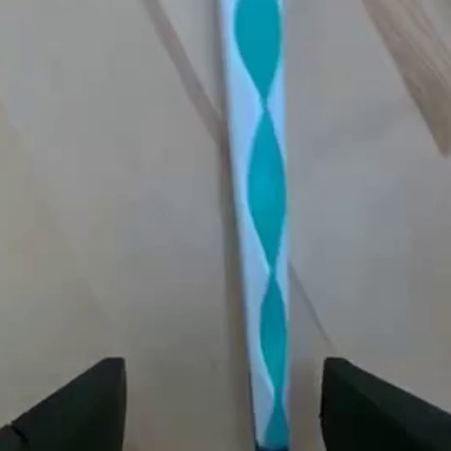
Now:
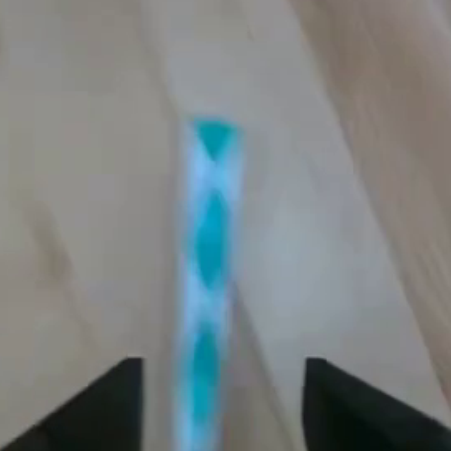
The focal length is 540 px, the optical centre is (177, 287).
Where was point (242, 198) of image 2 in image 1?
out of view
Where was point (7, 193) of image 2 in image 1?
out of view
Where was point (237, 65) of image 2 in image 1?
out of view
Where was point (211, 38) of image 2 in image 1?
out of view
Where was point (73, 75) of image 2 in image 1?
out of view
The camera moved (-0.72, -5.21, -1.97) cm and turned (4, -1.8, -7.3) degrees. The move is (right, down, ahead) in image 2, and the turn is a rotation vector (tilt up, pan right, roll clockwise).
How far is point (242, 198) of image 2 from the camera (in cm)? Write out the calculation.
Match in image 1: out of view, so can't triangulate
Depth by eye ≈ 15.0 cm
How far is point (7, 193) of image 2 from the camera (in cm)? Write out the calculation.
Match in image 1: out of view, so can't triangulate
Depth by eye ≈ 15.0 cm
